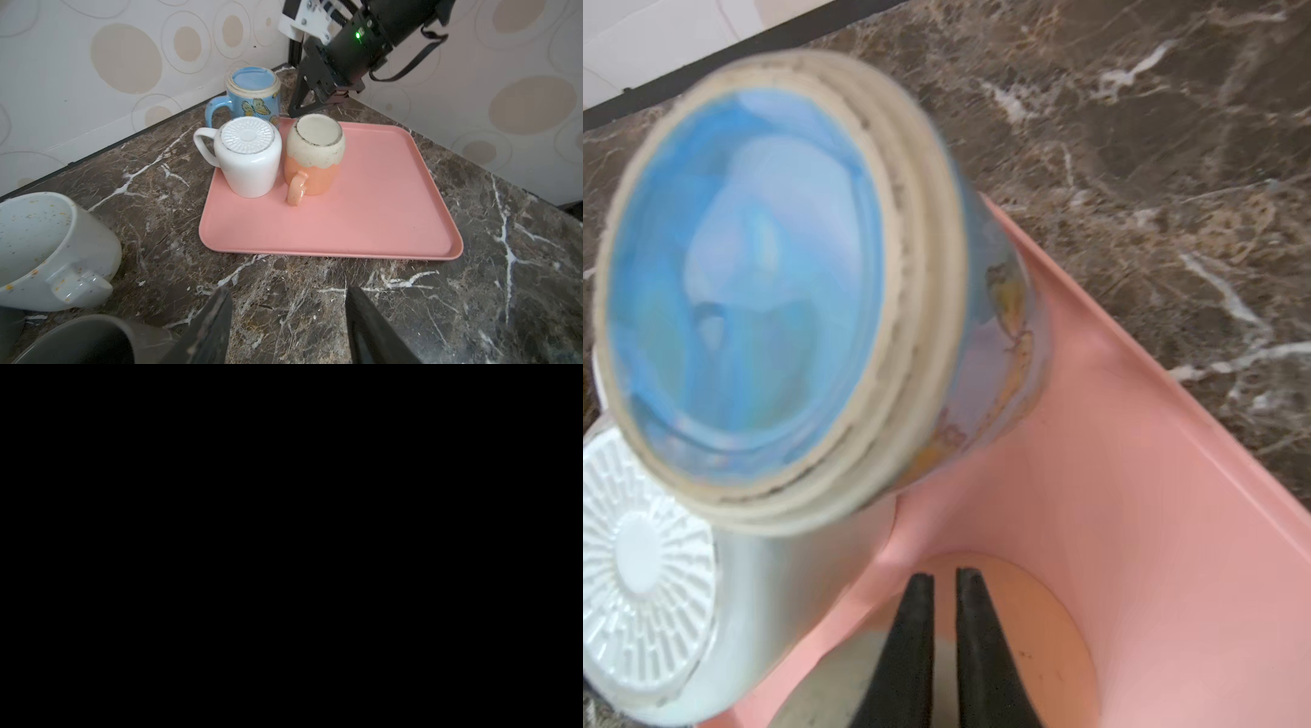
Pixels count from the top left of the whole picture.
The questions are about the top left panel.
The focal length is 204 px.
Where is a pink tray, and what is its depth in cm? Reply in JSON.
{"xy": [363, 220], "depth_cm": 31.7}
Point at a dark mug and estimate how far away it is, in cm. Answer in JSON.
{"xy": [79, 340], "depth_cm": 14.2}
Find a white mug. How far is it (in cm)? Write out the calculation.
Pixel: (249, 157)
Opposite edges: (223, 124), (274, 181)
Size in the image = √((274 - 223)² + (181 - 124)²) = 76 px
Actual size ≈ 10.5 cm
Distance from the camera = focal length · actual size / size in the image = 204 · 10.5 / 76 = 28.2 cm
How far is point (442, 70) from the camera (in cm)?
43.1
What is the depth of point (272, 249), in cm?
28.0
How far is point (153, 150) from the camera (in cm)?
37.0
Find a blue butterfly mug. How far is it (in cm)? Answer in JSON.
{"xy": [252, 91], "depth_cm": 29.1}
